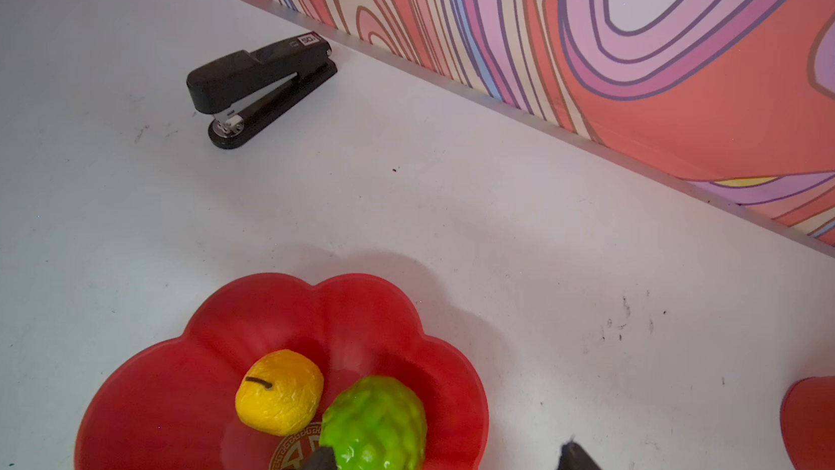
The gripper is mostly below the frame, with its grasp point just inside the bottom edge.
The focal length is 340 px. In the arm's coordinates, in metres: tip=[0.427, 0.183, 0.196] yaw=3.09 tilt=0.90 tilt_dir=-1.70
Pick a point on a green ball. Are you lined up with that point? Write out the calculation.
Green ball: pixel (375, 423)
Going straight down, the gripper lands at: (425, 448)
Gap right in the image ≈ -0.031 m
Gap up in the image ≈ 0.013 m
Image right, in the arm's axes = (cos(yaw), sin(yaw)) = (cos(3.09), sin(3.09)) = (-0.999, 0.052)
Image up, in the arm's axes = (-sin(yaw), cos(yaw)) = (-0.052, -0.999)
Move = gap right · image right + gap up · image up = -0.031 · (-0.999, 0.052) + 0.013 · (-0.052, -0.999) = (0.030, -0.015) m
New position = tip + move = (0.427, 0.183) + (0.030, -0.015) = (0.457, 0.168) m
Distance to move = √(0.030² + (-0.015)²) = 0.034 m
Lined up (within 0.02 m)? 0.034 ≥ 0.02, so no
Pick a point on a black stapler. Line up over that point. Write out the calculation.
Black stapler: pixel (244, 88)
Going straight down, the gripper lands at: (425, 448)
Gap right in the image ≈ -0.175 m
Gap up in the image ≈ 0.284 m
Image right, in the arm's axes = (cos(yaw), sin(yaw)) = (cos(3.09), sin(3.09)) = (-0.999, 0.052)
Image up, in the arm's axes = (-sin(yaw), cos(yaw)) = (-0.052, -0.999)
Move = gap right · image right + gap up · image up = -0.175 · (-0.999, 0.052) + 0.284 · (-0.052, -0.999) = (0.160, -0.293) m
New position = tip + move = (0.427, 0.183) + (0.160, -0.293) = (0.587, -0.110) m
Distance to move = √(0.160² + (-0.293)²) = 0.334 m
Already lined up (within 0.02 m)? 0.334 ≥ 0.02, so no
